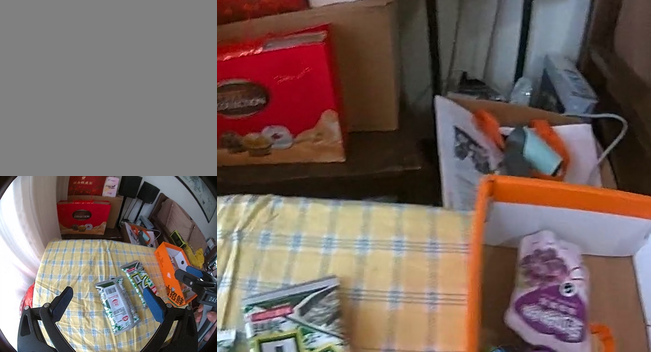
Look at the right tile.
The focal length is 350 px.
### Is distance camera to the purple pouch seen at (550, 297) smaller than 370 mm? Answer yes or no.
yes

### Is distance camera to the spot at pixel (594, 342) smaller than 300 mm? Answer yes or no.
yes

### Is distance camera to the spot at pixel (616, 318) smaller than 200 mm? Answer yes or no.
no

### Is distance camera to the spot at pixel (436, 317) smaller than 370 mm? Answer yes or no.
yes

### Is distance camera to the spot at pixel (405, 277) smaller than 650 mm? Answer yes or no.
yes

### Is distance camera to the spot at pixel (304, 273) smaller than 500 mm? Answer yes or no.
yes

